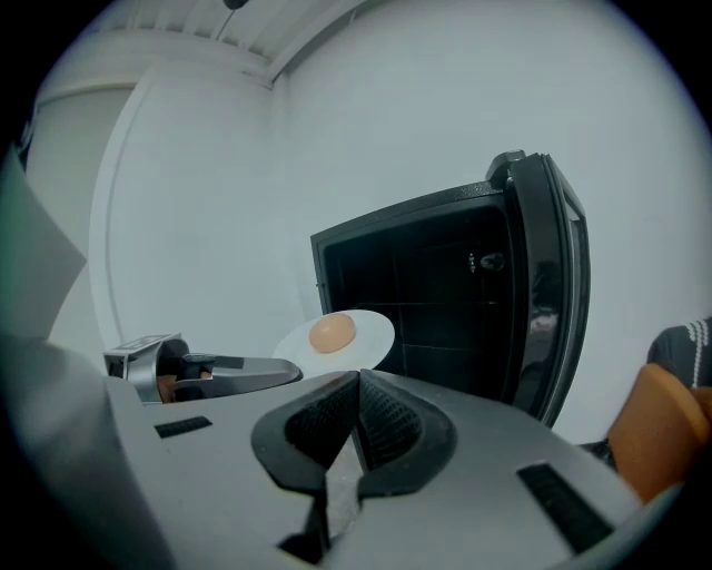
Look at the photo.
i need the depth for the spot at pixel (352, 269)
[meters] approximately 0.417 meters
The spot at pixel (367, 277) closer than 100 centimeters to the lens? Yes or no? yes
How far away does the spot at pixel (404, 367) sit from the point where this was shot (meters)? approximately 0.618 meters
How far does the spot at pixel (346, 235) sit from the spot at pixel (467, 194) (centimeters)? approximately 21.1 centimeters
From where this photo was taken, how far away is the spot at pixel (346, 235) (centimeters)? approximately 31.0 centimeters
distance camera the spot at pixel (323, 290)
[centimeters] approximately 36.7 centimeters
